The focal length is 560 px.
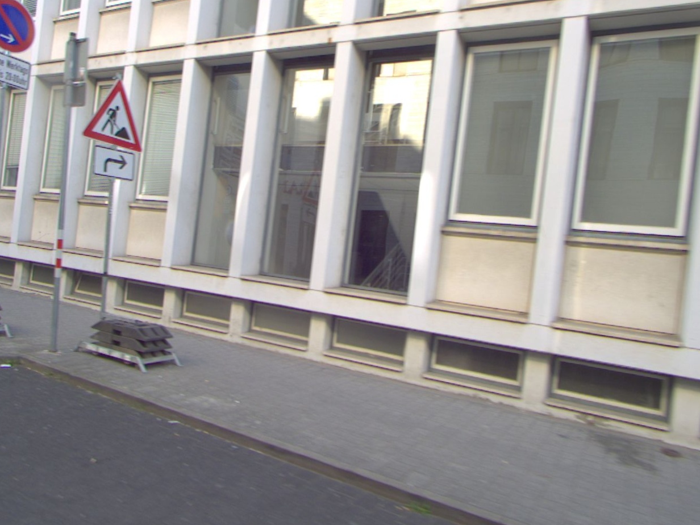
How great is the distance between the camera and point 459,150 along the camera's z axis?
6.59 metres

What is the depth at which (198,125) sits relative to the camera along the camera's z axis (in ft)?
27.2

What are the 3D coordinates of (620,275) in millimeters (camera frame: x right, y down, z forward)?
(2635, 123, 5766)

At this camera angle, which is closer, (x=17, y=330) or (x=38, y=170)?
(x=17, y=330)

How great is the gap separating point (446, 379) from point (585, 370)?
1394 mm

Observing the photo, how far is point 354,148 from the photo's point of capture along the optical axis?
7196 millimetres

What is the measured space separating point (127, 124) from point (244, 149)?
172 cm

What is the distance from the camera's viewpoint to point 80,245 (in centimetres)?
938

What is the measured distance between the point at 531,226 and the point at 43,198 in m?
8.41

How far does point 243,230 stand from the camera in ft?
24.7

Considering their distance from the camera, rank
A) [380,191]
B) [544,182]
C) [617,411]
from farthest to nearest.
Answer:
[380,191], [544,182], [617,411]

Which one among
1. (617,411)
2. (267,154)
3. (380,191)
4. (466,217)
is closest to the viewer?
(617,411)

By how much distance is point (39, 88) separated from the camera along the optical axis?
9.93 meters

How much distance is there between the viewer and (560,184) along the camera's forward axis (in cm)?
582

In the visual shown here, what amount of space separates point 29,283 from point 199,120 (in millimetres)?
4796

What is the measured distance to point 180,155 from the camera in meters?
8.09

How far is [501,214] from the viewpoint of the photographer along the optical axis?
21.0 feet

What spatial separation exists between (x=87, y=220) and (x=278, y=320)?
421 centimetres

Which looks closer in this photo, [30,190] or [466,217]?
[466,217]

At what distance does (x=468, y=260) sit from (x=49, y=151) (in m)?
8.08

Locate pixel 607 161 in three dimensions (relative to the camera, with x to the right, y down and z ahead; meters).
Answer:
(2.61, -0.99, 5.99)

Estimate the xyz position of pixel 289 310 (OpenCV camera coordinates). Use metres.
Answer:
(-0.82, 0.62, 7.49)

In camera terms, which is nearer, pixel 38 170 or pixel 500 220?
pixel 500 220
